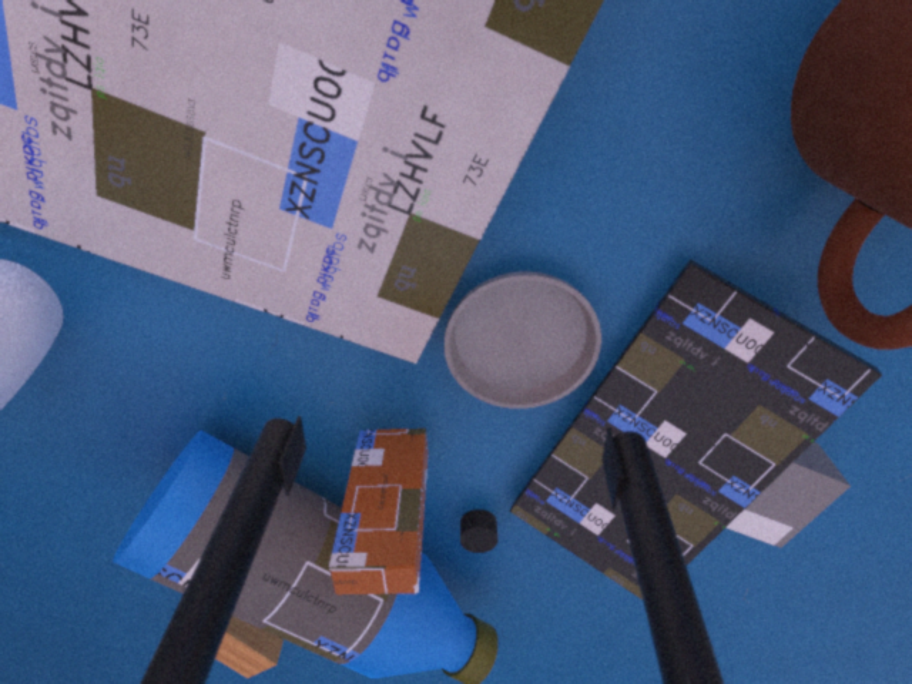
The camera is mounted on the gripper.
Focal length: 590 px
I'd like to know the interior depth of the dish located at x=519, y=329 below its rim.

around 0.7 cm

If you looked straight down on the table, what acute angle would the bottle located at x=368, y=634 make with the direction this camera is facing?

around 51°

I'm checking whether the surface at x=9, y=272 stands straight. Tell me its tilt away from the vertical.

around 12°

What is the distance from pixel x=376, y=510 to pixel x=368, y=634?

around 6.6 cm

